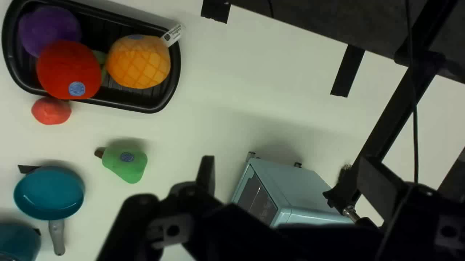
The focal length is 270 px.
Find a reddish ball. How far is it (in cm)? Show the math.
Location: (68, 67)
Endpoints: (68, 41), (68, 99)
Apparent size = 99 - 41 = 58 px
Real size ≈ 7.9 cm
Depth = focal length * real size / apparent size = 270 * 7.9 / 58 = 36.8 cm
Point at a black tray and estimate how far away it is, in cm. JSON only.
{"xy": [105, 25], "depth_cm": 43.1}
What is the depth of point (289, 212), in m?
0.45
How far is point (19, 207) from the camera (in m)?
0.49
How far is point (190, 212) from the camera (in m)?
0.10
